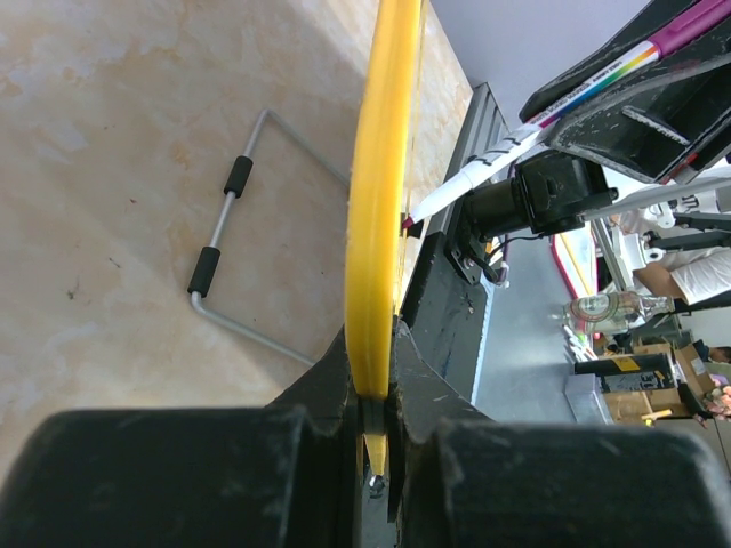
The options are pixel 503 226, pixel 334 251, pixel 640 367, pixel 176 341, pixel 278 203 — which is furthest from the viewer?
pixel 640 367

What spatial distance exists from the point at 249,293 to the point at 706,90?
0.813ft

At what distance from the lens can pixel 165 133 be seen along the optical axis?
0.24m

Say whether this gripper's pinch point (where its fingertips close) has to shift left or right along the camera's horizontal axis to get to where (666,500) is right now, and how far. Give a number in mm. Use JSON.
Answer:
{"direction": "right", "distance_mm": 19}

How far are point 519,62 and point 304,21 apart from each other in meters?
0.47

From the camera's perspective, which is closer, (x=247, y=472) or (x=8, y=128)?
(x=247, y=472)

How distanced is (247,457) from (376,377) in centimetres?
5.0

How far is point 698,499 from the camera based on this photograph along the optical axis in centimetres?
3.0

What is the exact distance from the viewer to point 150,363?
206 millimetres

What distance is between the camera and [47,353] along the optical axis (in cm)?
17.5

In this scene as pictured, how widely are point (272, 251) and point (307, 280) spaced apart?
33 mm

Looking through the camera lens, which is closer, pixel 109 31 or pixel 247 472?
pixel 247 472

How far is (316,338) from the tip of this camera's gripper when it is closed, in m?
0.15

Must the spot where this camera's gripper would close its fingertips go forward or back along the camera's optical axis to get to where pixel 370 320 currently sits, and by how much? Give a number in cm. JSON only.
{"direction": "back", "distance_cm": 7.6}

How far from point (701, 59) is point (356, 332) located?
0.19m

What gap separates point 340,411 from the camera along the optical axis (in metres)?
0.08

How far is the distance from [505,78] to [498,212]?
1.179 ft

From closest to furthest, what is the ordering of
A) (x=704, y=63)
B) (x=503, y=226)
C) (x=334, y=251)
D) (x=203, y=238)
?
(x=704, y=63) → (x=203, y=238) → (x=334, y=251) → (x=503, y=226)

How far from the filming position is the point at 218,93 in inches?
10.76

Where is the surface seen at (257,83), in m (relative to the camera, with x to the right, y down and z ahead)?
(-0.078, -0.130, 0.302)

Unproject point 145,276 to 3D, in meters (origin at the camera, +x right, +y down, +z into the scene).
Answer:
(-0.108, 0.001, 0.213)

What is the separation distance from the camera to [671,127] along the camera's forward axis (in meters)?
0.21

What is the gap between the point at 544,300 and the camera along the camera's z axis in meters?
0.75

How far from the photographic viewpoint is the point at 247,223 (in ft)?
0.89

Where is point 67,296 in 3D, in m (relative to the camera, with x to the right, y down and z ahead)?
(-0.127, 0.009, 0.185)

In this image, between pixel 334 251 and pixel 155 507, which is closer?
pixel 155 507

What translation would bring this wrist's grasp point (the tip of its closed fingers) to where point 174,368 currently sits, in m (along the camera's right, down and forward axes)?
(-0.097, 0.026, 0.066)
